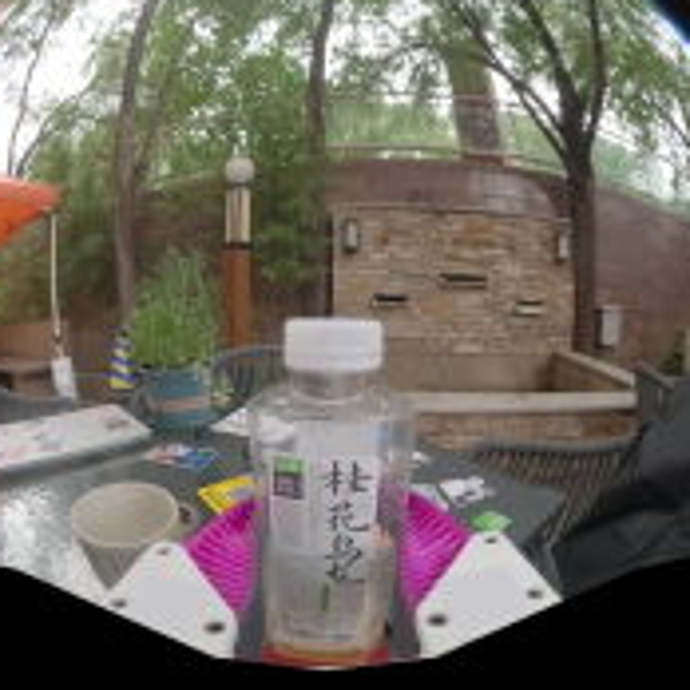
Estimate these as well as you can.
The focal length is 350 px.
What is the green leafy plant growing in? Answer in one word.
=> Pot
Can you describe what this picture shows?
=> A clear plastic bottle with a white cap is held in a gripper with pink ribbed fingers, in front of an outdoor table with a mug and other items, with a stone wall and trees behind.
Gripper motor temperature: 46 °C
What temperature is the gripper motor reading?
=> The gripper motor is reading 46 °C.
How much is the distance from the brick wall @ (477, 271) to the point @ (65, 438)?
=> 3.41m.
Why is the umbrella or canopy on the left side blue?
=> The canopy on the left is orange, not blue.
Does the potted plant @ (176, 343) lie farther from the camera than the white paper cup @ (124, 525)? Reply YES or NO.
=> YES.
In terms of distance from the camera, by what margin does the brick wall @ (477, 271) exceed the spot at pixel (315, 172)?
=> 0.43m.
